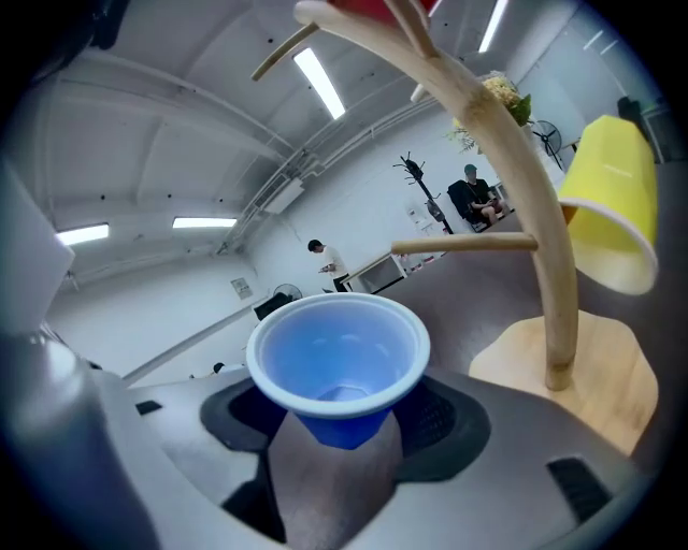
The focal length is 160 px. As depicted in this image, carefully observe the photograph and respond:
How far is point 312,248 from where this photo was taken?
265.1cm

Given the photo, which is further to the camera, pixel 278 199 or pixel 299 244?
pixel 299 244

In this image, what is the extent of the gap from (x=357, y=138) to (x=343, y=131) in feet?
1.932

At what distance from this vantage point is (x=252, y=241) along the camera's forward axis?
13.116 ft

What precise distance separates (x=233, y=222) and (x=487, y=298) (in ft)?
11.335

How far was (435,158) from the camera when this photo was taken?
7.886ft

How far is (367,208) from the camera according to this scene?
3069mm

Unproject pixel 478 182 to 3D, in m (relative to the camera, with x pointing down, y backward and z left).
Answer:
(-1.496, -1.782, -2.024)

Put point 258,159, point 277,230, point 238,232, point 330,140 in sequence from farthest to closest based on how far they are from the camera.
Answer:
point 277,230 > point 238,232 > point 330,140 > point 258,159

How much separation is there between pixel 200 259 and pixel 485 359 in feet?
14.540

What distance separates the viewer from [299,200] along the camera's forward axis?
133.77 inches

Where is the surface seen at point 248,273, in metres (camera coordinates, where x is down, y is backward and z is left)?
(-0.227, -4.006, 2.547)

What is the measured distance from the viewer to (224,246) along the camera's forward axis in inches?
123.09

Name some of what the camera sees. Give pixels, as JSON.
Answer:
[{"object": "bare wooden peg", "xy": [461, 243]}]

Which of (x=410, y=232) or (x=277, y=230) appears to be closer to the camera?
(x=410, y=232)

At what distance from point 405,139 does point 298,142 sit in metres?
2.100

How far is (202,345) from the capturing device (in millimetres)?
2338

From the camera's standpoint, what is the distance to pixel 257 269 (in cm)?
415.1
